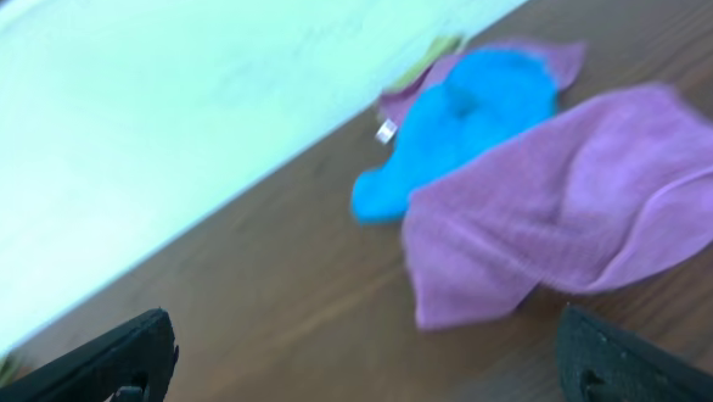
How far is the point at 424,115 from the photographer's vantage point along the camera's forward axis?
16.71 inches

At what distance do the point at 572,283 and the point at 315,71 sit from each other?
47.1 cm

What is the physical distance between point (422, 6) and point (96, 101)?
490 millimetres

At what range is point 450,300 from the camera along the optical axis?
11.41 inches

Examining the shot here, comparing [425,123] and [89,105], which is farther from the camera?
[89,105]

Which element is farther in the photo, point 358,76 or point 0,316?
point 0,316

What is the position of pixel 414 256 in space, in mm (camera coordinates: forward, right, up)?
(300, 44, -42)

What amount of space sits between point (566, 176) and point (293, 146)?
44.3cm

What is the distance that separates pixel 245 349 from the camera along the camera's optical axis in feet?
1.270

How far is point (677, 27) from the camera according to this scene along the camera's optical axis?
15.77 inches

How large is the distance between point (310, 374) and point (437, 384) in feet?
0.365

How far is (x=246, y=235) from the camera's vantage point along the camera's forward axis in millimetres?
543

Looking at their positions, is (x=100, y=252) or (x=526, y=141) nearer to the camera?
(x=526, y=141)

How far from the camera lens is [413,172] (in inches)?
15.69

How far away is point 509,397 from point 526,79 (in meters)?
0.251

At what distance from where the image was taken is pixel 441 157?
38.3 cm

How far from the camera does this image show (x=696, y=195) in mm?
235

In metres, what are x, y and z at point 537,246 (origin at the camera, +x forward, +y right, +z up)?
(0.256, 0.118, -0.030)

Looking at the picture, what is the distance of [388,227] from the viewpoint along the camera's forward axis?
0.407 meters

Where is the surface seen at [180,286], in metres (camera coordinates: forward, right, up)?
(0.535, -0.237, -0.116)

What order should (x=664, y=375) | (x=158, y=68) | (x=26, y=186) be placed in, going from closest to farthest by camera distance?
(x=664, y=375) < (x=158, y=68) < (x=26, y=186)

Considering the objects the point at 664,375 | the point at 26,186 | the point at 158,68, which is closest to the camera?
the point at 664,375
